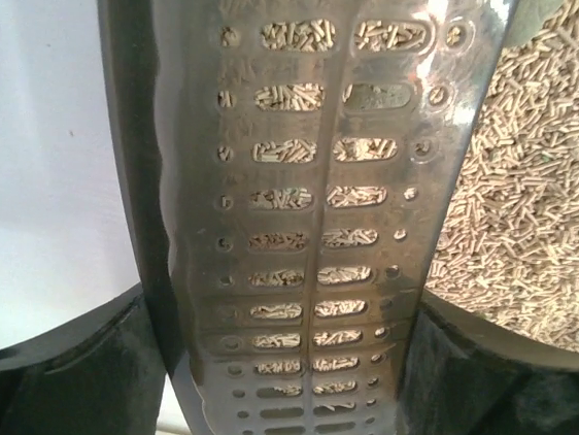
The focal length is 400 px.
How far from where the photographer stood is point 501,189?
142mm

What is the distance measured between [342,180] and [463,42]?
32mm

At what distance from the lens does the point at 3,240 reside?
0.171 m

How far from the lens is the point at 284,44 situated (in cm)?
6.6

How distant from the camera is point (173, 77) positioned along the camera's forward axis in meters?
0.069

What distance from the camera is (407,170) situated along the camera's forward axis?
0.265 feet

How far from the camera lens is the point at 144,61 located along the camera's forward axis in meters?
0.069

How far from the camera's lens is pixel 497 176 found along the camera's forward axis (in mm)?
140

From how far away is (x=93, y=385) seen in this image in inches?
2.96

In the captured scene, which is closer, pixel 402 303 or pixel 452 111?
pixel 452 111

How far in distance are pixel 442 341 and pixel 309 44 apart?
6.4 cm

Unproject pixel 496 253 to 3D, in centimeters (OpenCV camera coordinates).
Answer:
(8.1, 1.4, 15.7)

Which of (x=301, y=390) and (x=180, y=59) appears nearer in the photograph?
(x=180, y=59)

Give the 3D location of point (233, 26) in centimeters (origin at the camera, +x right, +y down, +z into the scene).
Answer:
(-0.9, -3.0, 6.4)

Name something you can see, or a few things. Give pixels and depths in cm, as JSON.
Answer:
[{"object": "slotted wall", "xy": [303, 237], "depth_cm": 8.6}]

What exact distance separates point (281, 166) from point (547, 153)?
0.350ft

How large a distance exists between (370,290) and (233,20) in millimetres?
64

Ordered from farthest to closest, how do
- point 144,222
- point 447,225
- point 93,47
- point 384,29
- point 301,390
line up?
point 447,225
point 93,47
point 301,390
point 144,222
point 384,29
